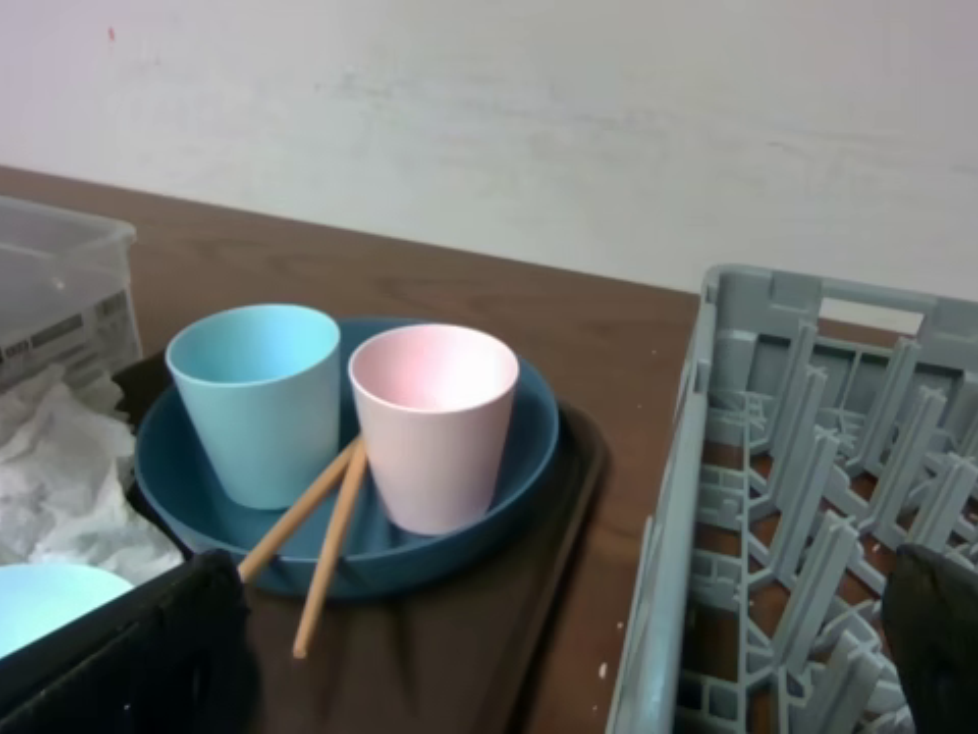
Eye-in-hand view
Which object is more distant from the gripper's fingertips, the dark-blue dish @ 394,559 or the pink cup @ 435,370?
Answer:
the pink cup
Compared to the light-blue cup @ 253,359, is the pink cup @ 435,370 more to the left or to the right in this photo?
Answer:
right
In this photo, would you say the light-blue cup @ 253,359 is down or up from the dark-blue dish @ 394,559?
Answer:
up
